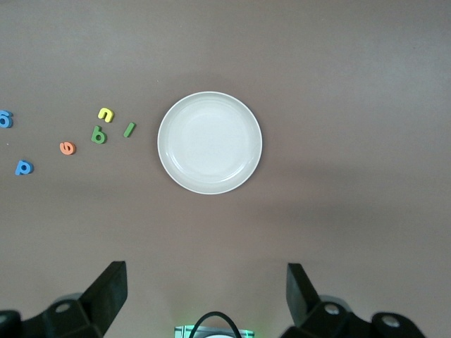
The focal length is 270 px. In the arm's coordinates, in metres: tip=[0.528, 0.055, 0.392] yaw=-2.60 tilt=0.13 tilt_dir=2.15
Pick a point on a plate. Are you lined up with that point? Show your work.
Plate: pixel (210, 142)
Going straight down, the gripper lands at: (218, 152)
Error right in the picture ~ -0.015 m
Error up in the picture ~ 0.021 m
Picture right, in the arm's axes = (cos(yaw), sin(yaw)) = (cos(-2.60), sin(-2.60)) = (-0.857, -0.516)
Picture up, in the arm's axes = (-sin(yaw), cos(yaw)) = (0.516, -0.857)
Move = error right * picture right + error up * picture up = -0.015 * (-0.857, -0.516) + 0.021 * (0.516, -0.857) = (0.024, -0.010) m
New position = tip + move = (0.528, 0.055) + (0.024, -0.010) = (0.552, 0.045) m
Distance to move = sqrt(0.024**2 + (-0.010)**2) = 0.026 m
Lined up (within 0.02 m)? 0.026 >= 0.02, so no
